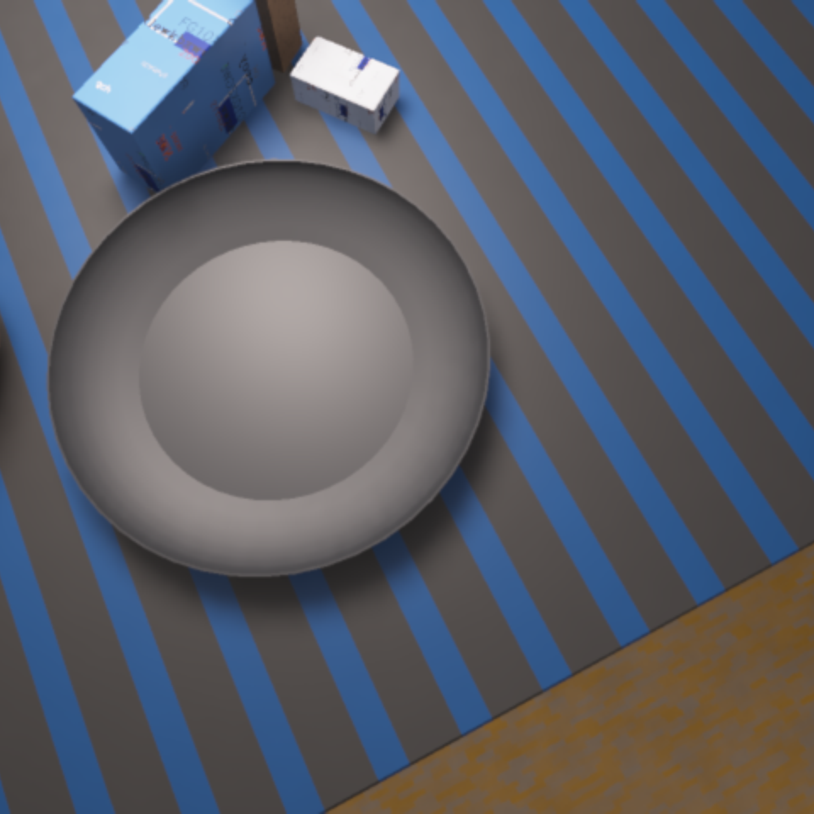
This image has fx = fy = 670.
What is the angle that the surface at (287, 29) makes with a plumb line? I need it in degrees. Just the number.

0

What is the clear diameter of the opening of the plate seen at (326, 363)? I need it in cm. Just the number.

28

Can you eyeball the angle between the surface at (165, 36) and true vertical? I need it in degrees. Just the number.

90

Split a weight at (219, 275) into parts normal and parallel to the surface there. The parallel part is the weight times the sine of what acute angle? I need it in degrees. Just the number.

0

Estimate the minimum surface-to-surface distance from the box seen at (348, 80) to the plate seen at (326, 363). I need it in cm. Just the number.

5

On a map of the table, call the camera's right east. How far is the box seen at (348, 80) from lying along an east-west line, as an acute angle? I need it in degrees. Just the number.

27

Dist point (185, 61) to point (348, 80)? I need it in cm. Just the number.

12

